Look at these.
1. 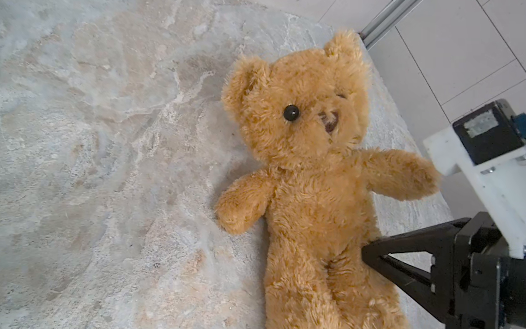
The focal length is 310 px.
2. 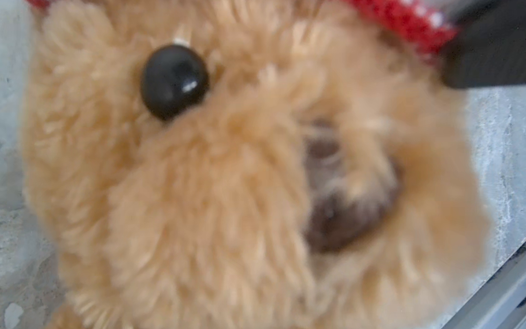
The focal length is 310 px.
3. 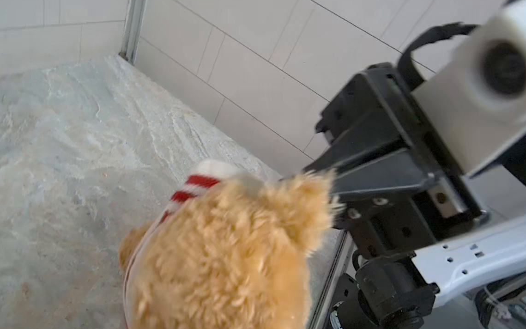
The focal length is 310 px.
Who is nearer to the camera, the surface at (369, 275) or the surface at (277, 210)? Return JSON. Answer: {"estimate": "surface at (277, 210)"}
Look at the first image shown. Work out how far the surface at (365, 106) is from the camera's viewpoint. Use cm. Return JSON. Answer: {"estimate_cm": 34.6}
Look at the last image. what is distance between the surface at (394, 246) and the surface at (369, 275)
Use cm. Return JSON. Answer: {"estimate_cm": 26.3}
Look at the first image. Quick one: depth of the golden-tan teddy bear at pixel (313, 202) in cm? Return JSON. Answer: {"estimate_cm": 32.2}
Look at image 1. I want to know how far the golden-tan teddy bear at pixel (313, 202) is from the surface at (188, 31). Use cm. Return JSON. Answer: {"estimate_cm": 28.2}
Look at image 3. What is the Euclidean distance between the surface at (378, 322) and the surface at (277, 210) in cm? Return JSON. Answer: {"estimate_cm": 39.0}
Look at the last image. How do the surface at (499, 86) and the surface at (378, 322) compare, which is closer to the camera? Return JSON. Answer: {"estimate": "surface at (499, 86)"}
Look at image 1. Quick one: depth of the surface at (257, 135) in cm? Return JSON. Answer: {"estimate_cm": 33.2}
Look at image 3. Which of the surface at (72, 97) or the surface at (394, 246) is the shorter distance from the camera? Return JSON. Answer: {"estimate": "surface at (394, 246)"}
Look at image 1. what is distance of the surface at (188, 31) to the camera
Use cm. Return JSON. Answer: {"estimate_cm": 43.6}
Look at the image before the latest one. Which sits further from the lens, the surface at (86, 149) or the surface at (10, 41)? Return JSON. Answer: {"estimate": "surface at (10, 41)"}
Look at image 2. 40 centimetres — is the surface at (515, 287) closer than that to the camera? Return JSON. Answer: {"estimate": true}
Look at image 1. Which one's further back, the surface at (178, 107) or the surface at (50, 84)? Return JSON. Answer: {"estimate": "surface at (178, 107)"}
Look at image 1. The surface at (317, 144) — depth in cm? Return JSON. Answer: {"estimate_cm": 32.0}
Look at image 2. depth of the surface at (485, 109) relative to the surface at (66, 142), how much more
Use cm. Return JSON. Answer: {"estimate_cm": 19.3}
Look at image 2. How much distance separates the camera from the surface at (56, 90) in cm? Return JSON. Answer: {"estimate_cm": 6.3}
